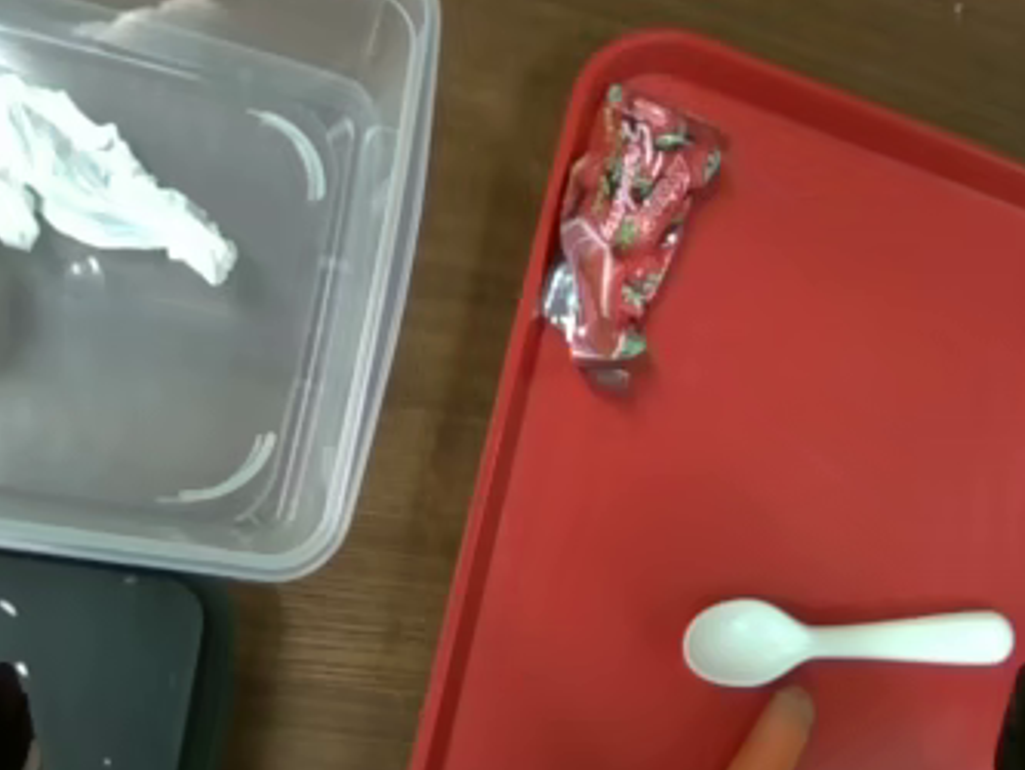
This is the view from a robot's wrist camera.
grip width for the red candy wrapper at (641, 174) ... 4.8cm
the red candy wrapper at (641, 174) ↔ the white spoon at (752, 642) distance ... 18.9cm
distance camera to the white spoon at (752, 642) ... 38.6cm
